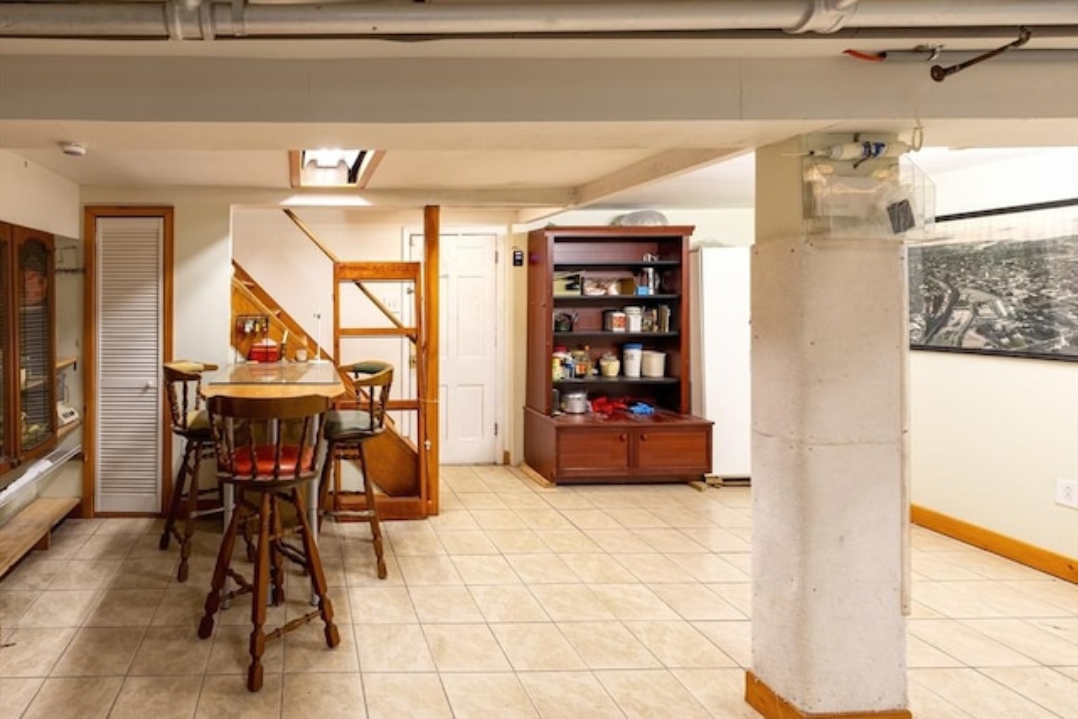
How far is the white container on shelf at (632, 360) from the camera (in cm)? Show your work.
Endpoints: (632, 343), (632, 378)
Real size ≈ 29.0 cm
Size in pixels = 378 − 343 = 35 px
Focal length ≈ 750 px
Distance = focal length × real size / size in pixels = 750 × 29.0 / 35 = 621.4 cm
